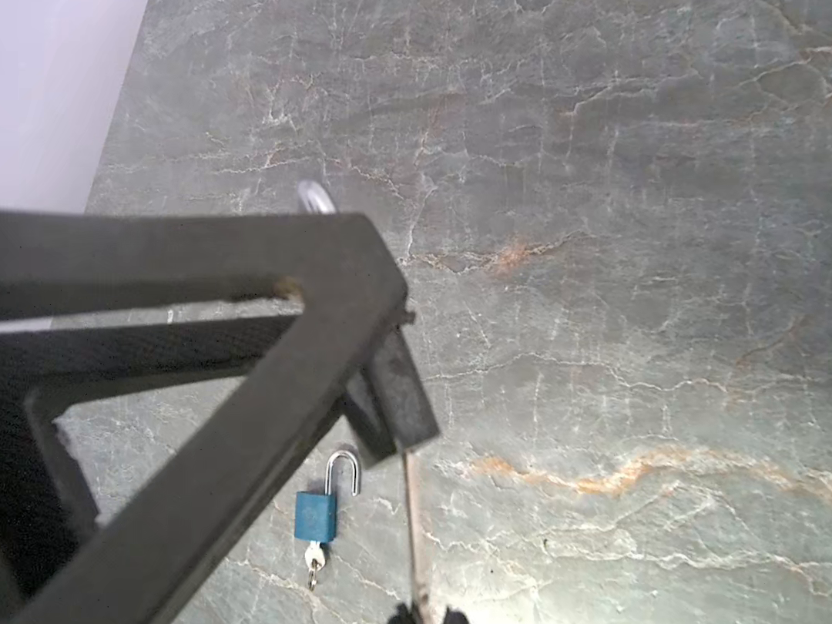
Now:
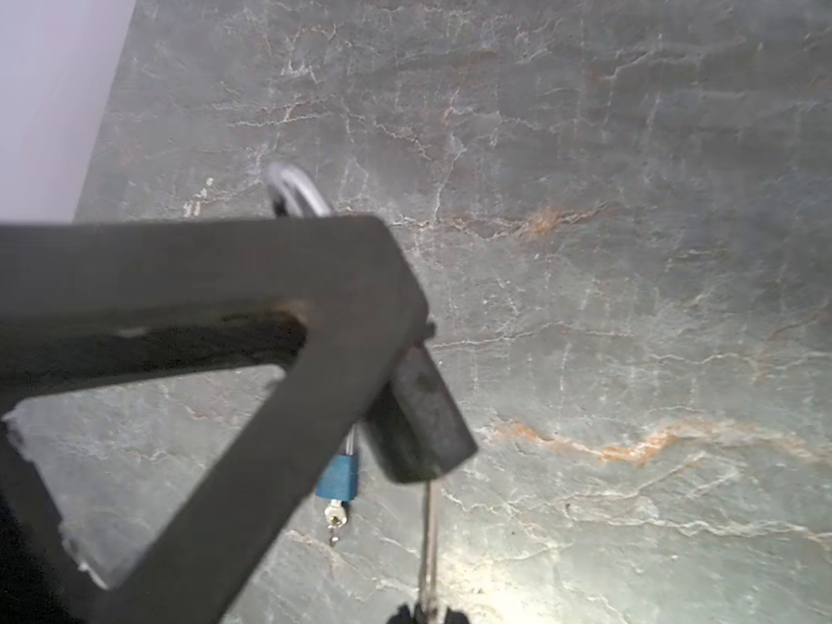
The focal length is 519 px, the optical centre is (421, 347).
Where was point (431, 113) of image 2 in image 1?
[403, 154]
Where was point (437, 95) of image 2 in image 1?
[408, 136]
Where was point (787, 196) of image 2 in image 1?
[746, 220]
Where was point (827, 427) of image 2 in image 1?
[801, 452]
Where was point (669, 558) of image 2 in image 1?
[650, 593]
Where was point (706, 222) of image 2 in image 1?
[668, 249]
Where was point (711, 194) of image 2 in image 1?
[672, 221]
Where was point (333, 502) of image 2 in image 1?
[313, 544]
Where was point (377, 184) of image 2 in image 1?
hidden
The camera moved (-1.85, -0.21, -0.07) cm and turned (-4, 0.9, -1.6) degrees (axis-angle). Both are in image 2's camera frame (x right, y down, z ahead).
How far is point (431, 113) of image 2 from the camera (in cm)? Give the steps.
Same point in image 1: (403, 154)
Lens distortion: small, but non-square pixels can throw off triangulation
Depth by eye ≈ 30.1 cm
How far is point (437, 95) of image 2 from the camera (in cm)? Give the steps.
Same point in image 1: (408, 136)
Lens distortion: small, but non-square pixels can throw off triangulation
Depth by eye ≈ 30.0 cm
